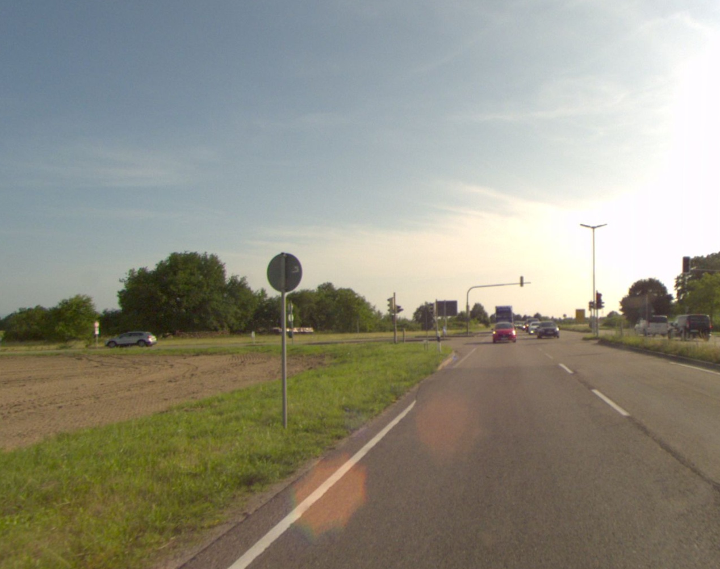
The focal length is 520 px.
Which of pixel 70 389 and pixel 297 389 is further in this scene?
pixel 70 389

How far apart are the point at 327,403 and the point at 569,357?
11.2m

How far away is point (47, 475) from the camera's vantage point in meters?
7.29

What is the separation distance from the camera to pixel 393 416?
943 cm

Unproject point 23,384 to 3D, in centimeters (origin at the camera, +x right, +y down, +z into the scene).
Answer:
(-1201, 393, 2353)

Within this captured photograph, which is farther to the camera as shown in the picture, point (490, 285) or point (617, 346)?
point (490, 285)

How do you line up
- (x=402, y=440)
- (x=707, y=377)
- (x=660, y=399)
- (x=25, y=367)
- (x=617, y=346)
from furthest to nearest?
1. (x=25, y=367)
2. (x=617, y=346)
3. (x=707, y=377)
4. (x=660, y=399)
5. (x=402, y=440)

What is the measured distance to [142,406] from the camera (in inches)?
618

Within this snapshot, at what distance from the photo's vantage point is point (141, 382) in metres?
22.1

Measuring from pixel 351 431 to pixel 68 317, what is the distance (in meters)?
82.4

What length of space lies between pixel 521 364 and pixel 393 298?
2128cm

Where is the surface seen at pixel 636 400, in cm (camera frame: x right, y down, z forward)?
(525, 216, 873)

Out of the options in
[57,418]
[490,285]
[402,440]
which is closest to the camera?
[402,440]

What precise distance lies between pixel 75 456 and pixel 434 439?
5.24 meters

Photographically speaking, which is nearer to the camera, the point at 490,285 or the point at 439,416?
the point at 439,416

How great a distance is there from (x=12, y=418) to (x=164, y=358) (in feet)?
78.7

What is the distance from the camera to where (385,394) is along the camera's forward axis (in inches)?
447

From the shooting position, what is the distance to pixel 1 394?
66.1 ft

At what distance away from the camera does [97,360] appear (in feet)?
124

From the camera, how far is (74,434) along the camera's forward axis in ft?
41.3

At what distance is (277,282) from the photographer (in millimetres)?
8478

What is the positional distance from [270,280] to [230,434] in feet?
8.01

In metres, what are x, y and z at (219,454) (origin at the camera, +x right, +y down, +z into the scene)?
(-1.69, 2.21, 7.29)
